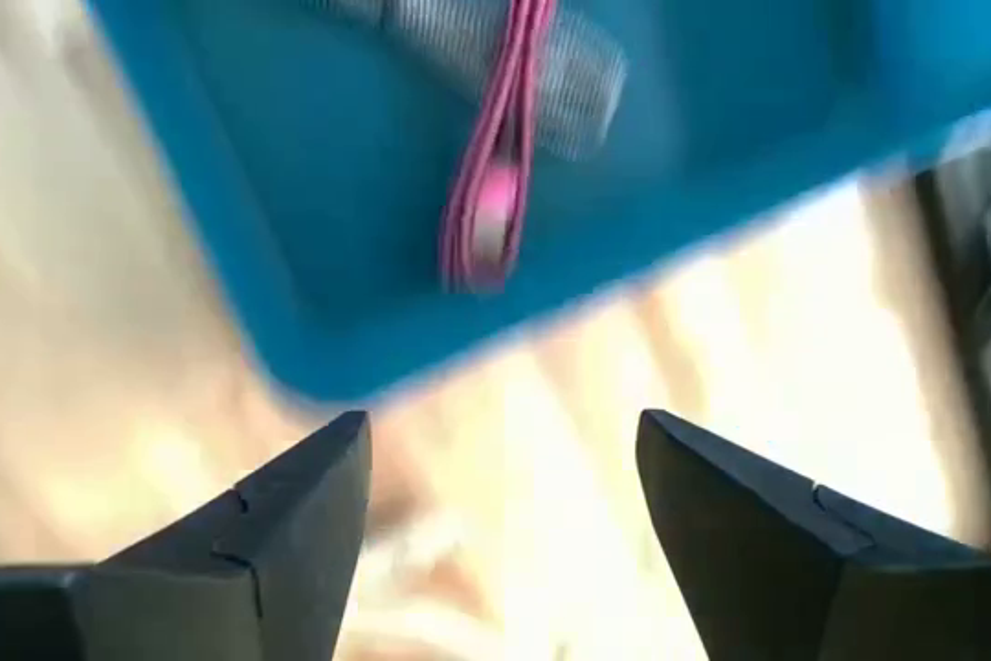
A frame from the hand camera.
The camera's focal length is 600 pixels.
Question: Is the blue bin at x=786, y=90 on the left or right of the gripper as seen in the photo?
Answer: right

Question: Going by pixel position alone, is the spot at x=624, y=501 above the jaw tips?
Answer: no

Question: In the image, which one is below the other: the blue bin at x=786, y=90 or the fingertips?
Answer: the fingertips

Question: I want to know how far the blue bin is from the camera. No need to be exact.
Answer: ~23 centimetres

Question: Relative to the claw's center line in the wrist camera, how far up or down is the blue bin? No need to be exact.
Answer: up by 6 centimetres

